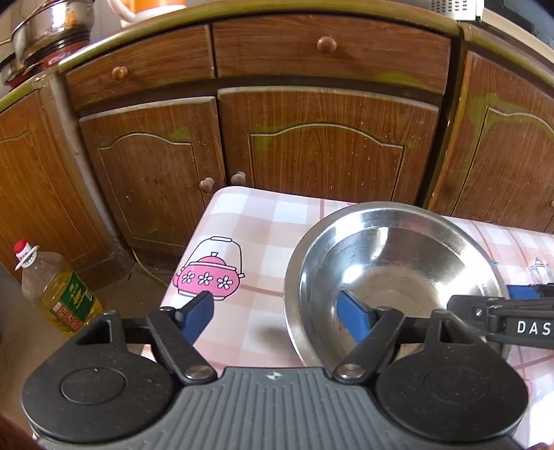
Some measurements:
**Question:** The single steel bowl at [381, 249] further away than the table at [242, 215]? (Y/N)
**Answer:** N.

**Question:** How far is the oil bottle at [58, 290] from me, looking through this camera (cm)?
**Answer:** ~47.6 centimetres.

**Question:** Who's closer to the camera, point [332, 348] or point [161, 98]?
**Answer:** Point [332, 348].

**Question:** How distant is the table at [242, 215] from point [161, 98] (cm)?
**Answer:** ~31.1 centimetres.

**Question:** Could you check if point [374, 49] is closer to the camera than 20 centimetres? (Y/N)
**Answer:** N.

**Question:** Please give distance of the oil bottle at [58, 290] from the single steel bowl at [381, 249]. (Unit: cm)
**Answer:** ~70.9 centimetres.

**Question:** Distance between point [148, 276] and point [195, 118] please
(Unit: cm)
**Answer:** ~57.0 centimetres.

